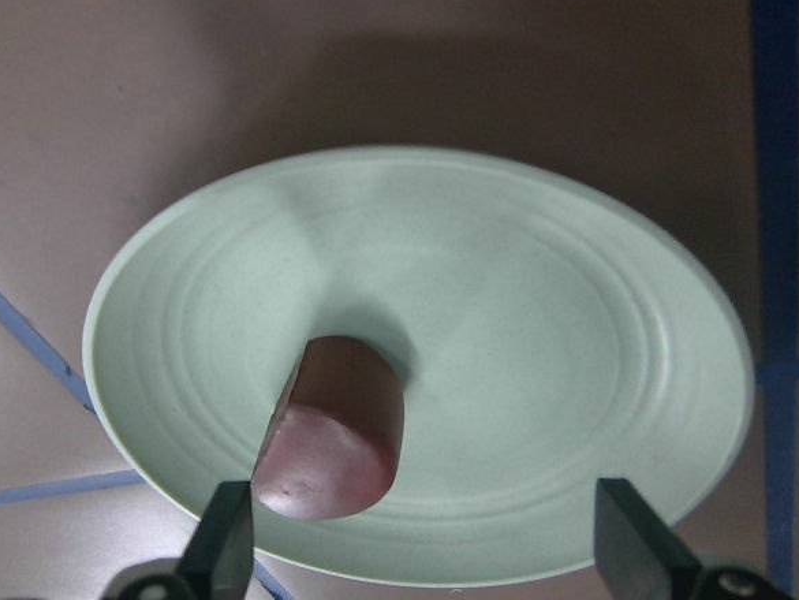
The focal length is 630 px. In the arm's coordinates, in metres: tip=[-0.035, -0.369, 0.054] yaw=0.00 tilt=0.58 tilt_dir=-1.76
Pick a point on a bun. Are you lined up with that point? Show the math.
Bun: pixel (332, 429)
Spot straight below the gripper: (429, 347)
Gap right in the image ≈ -0.026 m
Gap up in the image ≈ 0.000 m
Image right, in the arm's axes = (cos(yaw), sin(yaw)) = (cos(0.00), sin(0.00)) = (1.000, 0.000)
Image up, in the arm's axes = (-sin(yaw), cos(yaw)) = (0.000, 1.000)
Move = gap right × image right + gap up × image up = -0.026 × (1.000, 0.000) + 0.000 × (0.000, 1.000) = (-0.026, 0.000) m
Goal = tip + move = (-0.035, -0.369) + (-0.026, 0.000) = (-0.061, -0.369) m
Length of the move = √((-0.026)² + 0.000²) = 0.026 m
Lined up (within 0.02 m)? 0.026 ≥ 0.02, so no
